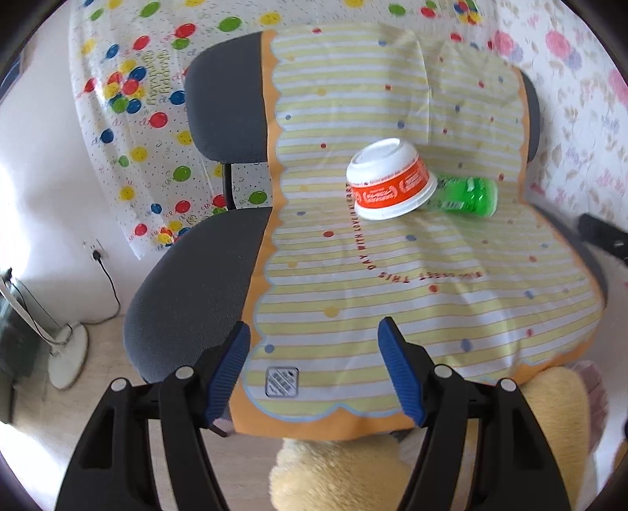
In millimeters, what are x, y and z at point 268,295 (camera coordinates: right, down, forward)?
(-51, 34, 272)

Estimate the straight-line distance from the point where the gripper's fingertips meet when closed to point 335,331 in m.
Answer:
0.103

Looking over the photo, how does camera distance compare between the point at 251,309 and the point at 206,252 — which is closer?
the point at 251,309

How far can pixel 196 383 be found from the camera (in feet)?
0.227

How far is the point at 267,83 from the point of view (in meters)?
0.328

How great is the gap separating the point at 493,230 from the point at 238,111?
49.2 cm

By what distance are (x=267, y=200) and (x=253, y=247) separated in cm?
36.5

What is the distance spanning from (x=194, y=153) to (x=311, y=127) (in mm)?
344

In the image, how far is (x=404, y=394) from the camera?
0.076 metres

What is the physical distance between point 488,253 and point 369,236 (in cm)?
18.0

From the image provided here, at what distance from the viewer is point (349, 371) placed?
0.196 m

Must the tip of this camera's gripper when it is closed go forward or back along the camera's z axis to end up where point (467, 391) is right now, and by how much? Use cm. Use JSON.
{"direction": "back", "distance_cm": 7.0}

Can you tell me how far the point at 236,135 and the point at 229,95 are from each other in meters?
0.082

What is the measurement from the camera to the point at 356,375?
19.2 cm

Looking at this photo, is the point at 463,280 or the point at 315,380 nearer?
the point at 315,380

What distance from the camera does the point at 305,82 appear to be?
32.3 cm

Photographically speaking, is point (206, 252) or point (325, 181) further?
point (325, 181)

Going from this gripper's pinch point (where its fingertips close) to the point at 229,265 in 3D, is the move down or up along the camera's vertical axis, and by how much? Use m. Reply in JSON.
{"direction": "up", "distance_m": 0.035}

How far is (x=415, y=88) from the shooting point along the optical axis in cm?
31.0

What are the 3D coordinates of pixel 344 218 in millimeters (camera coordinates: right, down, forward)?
(49, -74, 375)

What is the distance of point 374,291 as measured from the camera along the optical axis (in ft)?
0.839

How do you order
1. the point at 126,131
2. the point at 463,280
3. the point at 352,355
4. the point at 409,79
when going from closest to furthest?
the point at 352,355, the point at 463,280, the point at 409,79, the point at 126,131

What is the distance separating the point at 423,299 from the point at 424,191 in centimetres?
16.3

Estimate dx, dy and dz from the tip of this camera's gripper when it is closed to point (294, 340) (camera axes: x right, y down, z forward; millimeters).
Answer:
(-18, 37, 95)

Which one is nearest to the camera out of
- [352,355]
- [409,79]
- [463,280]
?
[352,355]

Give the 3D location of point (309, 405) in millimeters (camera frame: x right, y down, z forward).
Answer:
(-3, 118, 182)

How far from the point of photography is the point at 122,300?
30.18 inches
